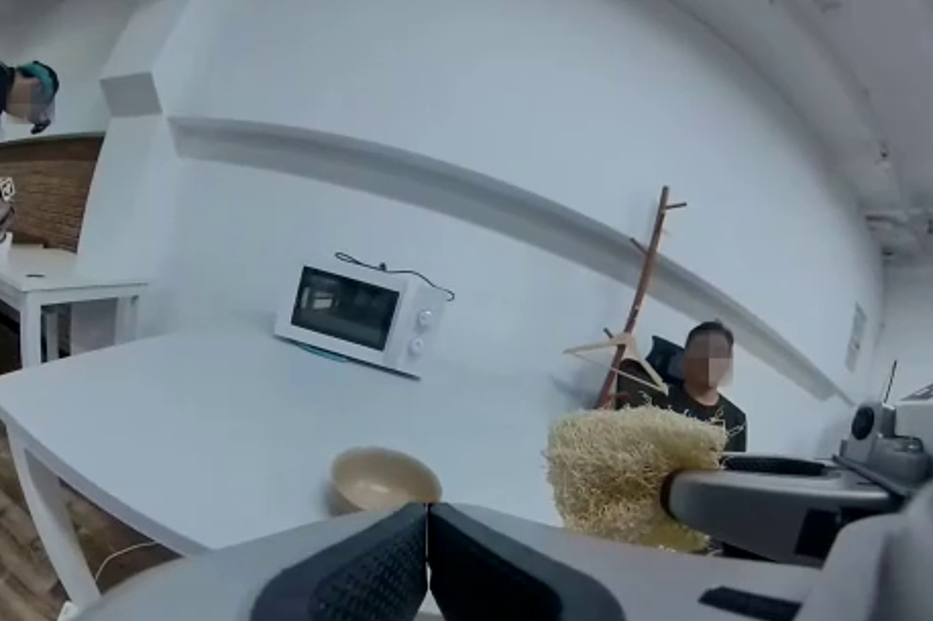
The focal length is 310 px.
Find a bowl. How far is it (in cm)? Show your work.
Position in the image: (371, 477)
Opposite edges: (333, 481), (435, 474)
Apparent span = sqrt((435 - 333)**2 + (481 - 474)**2) = 102 px
Physical span ~ 11.0 cm
Distance = focal length * physical span / apparent span = 310 * 11.0 / 102 = 33.4 cm
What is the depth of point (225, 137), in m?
1.106
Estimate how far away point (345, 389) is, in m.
0.625
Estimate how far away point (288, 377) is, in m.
0.589
